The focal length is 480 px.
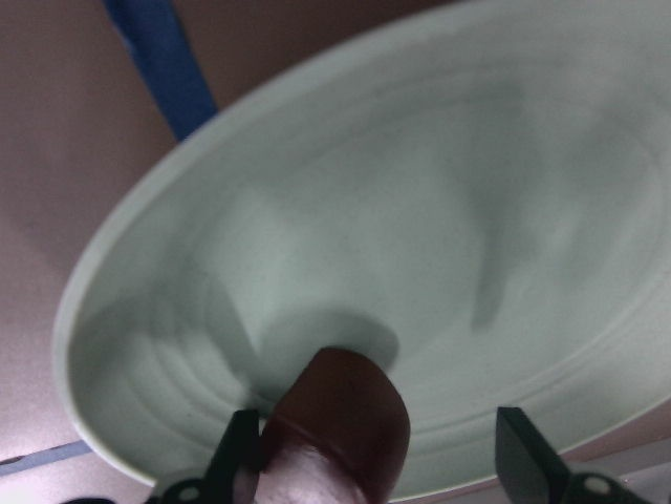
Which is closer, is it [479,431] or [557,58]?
[557,58]

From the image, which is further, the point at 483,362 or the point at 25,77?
the point at 483,362

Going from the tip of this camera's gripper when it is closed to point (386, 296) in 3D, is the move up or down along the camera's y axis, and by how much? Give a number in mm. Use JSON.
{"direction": "up", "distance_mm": 45}

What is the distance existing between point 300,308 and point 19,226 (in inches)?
2.71

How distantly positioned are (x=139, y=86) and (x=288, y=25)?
1.12 inches

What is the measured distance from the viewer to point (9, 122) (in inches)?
3.37

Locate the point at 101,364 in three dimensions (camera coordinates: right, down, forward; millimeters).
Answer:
(-56, 26, 113)

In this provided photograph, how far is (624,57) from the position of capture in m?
0.09

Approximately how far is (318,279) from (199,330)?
1.40 inches

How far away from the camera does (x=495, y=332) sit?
0.16 meters

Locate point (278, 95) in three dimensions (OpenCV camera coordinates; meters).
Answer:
(-0.008, -0.020, 0.063)

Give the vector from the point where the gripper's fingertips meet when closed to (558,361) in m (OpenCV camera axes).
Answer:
(0.071, -0.017, 0.023)

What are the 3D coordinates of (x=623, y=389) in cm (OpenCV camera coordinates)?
(10.6, 5.2, 18.1)

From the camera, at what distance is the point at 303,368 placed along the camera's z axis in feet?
0.51

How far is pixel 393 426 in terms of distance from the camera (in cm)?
14.4

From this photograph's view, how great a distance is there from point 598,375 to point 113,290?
0.17m

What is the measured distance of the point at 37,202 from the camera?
9.8 cm

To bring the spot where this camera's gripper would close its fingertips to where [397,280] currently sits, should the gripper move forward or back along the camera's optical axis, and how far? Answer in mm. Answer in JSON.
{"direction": "back", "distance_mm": 26}

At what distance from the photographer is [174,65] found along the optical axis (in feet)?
0.28

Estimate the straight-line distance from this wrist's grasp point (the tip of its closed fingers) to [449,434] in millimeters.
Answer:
57

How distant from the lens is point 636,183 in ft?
0.41

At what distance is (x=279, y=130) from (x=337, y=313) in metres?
0.07

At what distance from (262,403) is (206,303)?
57mm

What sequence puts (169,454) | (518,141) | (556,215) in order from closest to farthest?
(518,141)
(556,215)
(169,454)

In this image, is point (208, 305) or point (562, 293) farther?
point (562, 293)

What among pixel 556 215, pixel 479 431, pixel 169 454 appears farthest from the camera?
pixel 479 431

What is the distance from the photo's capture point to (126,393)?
0.13 m
